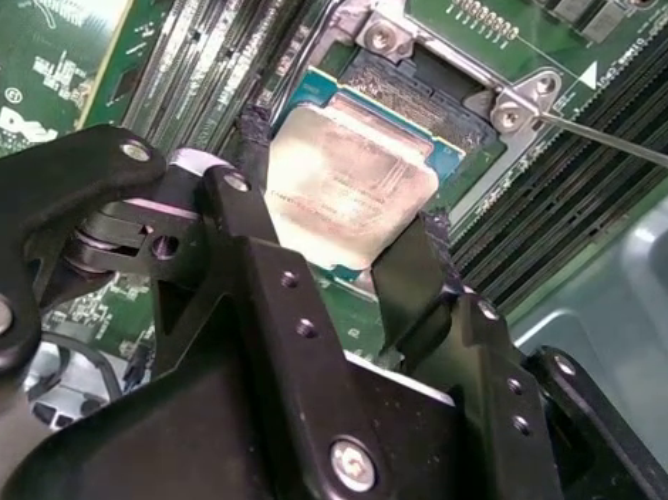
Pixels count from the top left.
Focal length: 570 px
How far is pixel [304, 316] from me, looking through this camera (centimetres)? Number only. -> 8.1
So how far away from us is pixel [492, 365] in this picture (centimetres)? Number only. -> 10.0
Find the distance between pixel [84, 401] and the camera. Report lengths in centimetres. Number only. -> 28.5
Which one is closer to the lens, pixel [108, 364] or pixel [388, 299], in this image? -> pixel [388, 299]
